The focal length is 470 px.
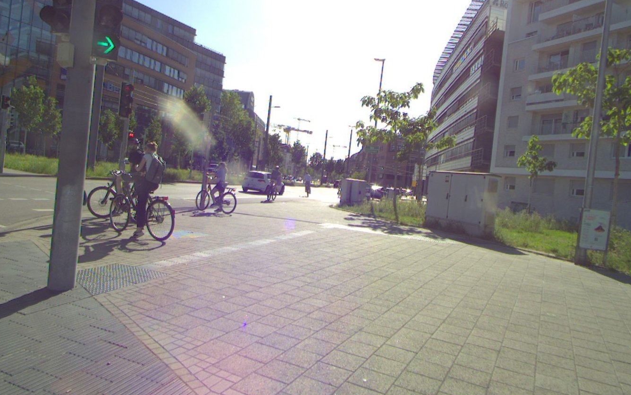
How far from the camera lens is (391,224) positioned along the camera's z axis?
53.3 feet

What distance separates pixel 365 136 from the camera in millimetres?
23472

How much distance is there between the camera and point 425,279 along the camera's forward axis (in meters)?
7.29

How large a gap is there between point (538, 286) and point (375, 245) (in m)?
3.58

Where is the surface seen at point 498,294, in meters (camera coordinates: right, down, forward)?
(2.60, 1.32, 6.86)

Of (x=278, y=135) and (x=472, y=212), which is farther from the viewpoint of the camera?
(x=278, y=135)

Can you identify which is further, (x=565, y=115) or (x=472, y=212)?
(x=565, y=115)

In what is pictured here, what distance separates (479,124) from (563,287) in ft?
157

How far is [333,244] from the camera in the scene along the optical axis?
33.2ft

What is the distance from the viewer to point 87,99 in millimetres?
4735

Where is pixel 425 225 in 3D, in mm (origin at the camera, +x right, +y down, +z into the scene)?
(3790, 917, 16404)

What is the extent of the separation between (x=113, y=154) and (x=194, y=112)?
165 feet

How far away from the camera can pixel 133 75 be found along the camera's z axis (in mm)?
11122

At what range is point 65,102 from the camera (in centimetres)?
463

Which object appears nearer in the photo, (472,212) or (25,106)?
(472,212)

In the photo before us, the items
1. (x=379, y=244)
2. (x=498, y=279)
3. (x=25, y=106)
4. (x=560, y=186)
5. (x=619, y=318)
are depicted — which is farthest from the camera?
(x=560, y=186)

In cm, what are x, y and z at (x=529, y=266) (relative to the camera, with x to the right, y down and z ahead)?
(437, 136, 987)

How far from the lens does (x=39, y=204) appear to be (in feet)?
38.8

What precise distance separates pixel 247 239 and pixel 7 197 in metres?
7.45

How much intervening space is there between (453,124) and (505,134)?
66.6 ft

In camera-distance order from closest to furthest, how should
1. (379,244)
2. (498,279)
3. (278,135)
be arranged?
(498,279), (379,244), (278,135)

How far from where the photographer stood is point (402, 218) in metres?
19.2

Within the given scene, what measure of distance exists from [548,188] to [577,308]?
40868 millimetres
